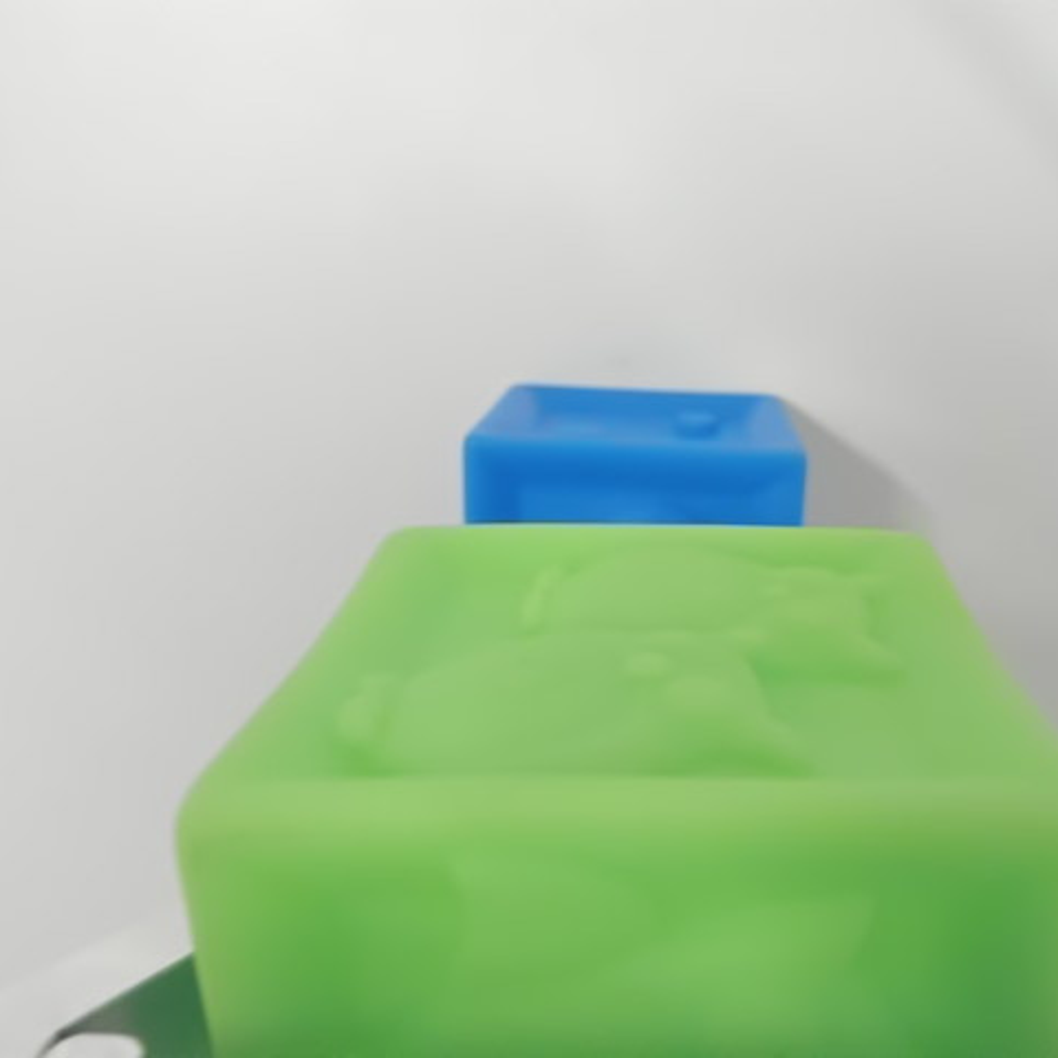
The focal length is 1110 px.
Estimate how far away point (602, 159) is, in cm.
20.7
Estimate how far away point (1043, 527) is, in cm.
22.7
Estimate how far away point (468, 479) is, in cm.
17.4
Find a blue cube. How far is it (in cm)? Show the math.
Location: (558, 452)
Edge pixels: (466, 453), (805, 457)
Span in the image = √((805 − 466)² + (457 − 453)²) = 339 px
Physical span ≈ 5.3 cm
Depth = focal length × physical span ÷ span in the image = 1110 × 5.3 ÷ 339 = 17.4 cm
